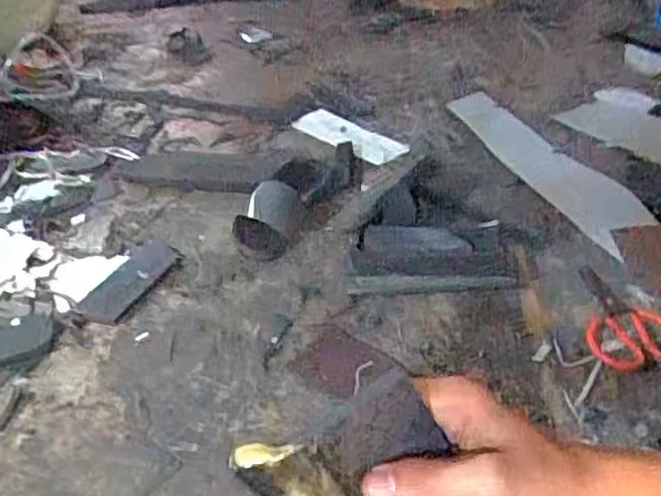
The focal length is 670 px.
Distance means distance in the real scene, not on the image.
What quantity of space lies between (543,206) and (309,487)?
2.779ft

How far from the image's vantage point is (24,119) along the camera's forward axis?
1.565m

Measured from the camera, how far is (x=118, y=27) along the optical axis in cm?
218.5

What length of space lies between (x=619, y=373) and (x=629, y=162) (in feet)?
1.534

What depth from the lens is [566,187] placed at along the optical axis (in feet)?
3.646

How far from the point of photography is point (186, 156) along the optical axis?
4.629ft

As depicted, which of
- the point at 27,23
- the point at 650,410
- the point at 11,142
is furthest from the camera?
the point at 27,23

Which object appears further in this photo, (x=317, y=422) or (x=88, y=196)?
(x=88, y=196)

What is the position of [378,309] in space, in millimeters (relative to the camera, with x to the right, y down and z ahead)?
(65, 83, 903)

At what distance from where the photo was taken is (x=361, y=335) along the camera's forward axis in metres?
0.877

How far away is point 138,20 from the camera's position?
2204mm

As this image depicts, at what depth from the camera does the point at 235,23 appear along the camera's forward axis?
1.981 meters

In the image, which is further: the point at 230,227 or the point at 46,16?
the point at 46,16

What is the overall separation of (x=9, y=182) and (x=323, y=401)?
897 millimetres

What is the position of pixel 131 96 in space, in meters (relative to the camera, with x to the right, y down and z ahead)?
(-0.519, -0.394, 1.735)

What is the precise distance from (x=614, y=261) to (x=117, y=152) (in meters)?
1.030

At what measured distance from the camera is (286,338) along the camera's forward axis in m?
0.889

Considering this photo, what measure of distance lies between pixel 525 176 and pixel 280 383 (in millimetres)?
585

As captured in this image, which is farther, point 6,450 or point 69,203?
point 69,203

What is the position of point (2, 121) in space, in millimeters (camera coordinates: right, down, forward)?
(-752, -289, 1516)

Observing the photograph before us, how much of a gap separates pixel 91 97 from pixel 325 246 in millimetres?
978

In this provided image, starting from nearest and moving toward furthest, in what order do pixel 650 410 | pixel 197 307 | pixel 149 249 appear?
pixel 650 410 → pixel 197 307 → pixel 149 249

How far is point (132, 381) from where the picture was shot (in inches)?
34.40
